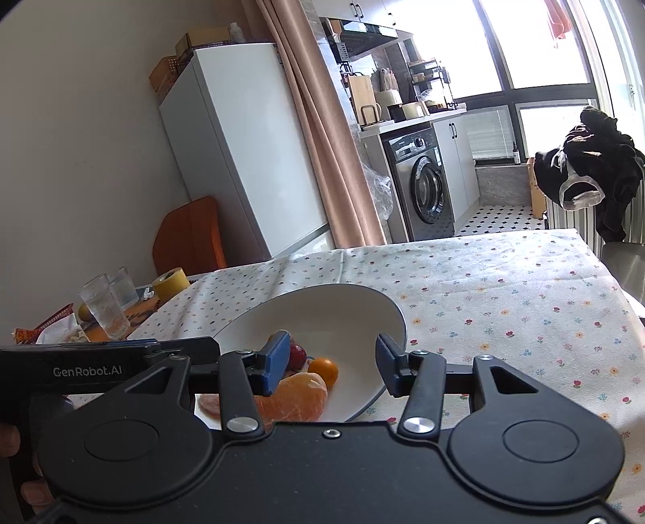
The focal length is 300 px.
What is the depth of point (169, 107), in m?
1.082
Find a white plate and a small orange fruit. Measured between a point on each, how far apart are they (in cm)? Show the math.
White plate: pixel (337, 323), depth ~ 29.9 cm
Small orange fruit: pixel (325, 368), depth ~ 22.7 cm
Gap in the image plane ~ 2.5 cm
Depth gap = 29.9 - 22.7 = 7.2 cm
Distance = sqrt(gap in the image plane**2 + depth gap**2) = sqrt(2.5**2 + 7.2**2) = 7.6 cm
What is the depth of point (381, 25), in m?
1.634
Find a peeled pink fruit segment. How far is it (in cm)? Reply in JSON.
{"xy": [298, 399], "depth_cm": 20.1}
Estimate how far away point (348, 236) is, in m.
1.315
